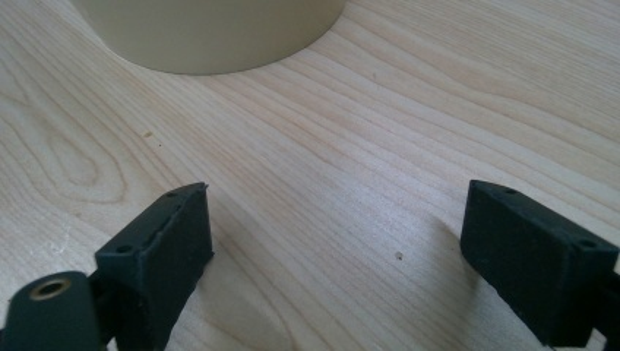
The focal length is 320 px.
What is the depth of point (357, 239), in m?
0.103
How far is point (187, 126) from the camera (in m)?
0.125
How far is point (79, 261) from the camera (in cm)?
9.9
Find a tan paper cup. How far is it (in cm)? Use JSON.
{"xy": [192, 37], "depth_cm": 12.1}
